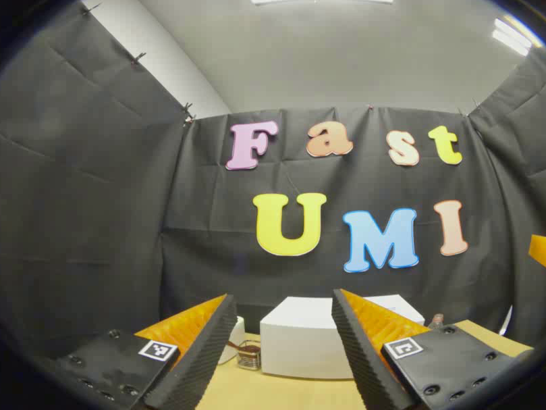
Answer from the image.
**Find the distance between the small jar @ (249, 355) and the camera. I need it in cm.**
52.2 cm.

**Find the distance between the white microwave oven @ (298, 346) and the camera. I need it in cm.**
46.4 cm.

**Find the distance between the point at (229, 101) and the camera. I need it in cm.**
287.1 cm.

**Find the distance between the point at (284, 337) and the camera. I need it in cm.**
48.4 cm.

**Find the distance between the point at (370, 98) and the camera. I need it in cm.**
216.0 cm.

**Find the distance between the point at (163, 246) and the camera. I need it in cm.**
104.3 cm.

